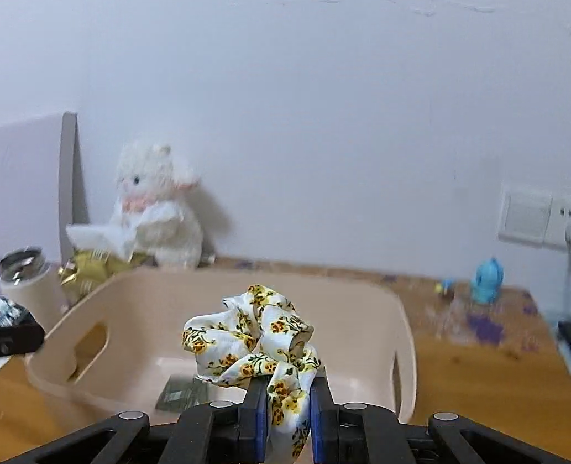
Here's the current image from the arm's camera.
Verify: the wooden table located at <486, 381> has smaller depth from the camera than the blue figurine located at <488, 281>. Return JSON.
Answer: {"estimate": true}
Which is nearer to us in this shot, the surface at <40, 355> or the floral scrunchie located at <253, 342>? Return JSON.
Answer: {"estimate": "floral scrunchie located at <253, 342>"}
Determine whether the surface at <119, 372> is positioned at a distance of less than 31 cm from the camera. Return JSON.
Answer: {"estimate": false}
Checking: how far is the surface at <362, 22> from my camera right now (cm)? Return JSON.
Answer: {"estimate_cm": 56.3}
